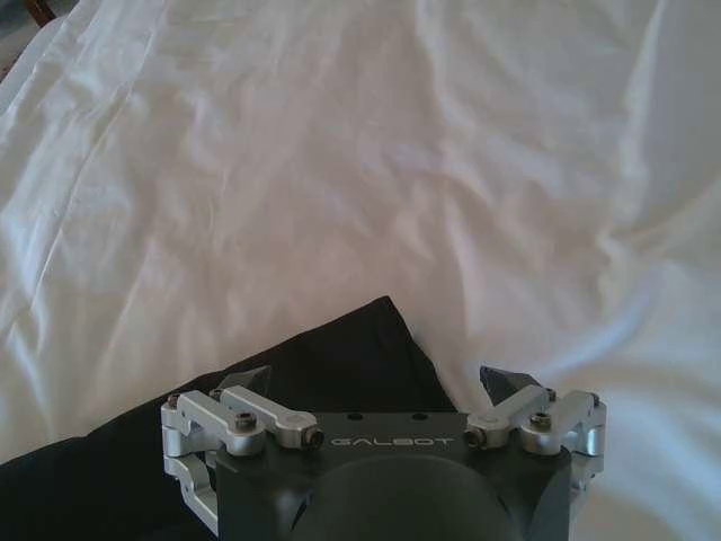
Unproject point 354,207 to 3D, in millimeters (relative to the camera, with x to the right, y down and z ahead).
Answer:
(-1, -57, 383)

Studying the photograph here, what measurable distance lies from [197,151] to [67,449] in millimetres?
305

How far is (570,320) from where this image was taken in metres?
0.281

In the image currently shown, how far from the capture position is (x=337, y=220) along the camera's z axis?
0.381 metres

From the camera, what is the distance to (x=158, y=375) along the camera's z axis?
0.339 meters

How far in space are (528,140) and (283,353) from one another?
0.866ft

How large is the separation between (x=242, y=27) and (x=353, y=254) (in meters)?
0.409

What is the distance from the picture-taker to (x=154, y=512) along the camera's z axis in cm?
27.3

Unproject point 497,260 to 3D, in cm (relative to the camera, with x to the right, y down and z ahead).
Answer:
(10.3, -1.0, 32.2)

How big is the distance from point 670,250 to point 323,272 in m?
0.242

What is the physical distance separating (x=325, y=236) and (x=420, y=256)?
8.5 centimetres

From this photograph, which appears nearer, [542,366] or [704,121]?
[542,366]

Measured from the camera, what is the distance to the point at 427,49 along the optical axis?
1.484 ft

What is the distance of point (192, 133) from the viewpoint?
1.607 ft

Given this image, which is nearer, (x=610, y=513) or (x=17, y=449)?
(x=610, y=513)

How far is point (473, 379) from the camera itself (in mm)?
281

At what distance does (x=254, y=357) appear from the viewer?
1.036 ft

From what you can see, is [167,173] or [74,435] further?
[167,173]

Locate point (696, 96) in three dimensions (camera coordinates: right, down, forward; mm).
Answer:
(263, -137, 338)

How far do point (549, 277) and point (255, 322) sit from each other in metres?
0.218

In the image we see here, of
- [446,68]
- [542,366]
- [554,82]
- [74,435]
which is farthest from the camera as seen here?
[446,68]

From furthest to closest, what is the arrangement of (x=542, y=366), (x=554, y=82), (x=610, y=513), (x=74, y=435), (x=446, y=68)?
(x=446, y=68), (x=554, y=82), (x=74, y=435), (x=542, y=366), (x=610, y=513)

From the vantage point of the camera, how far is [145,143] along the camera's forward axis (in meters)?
0.495
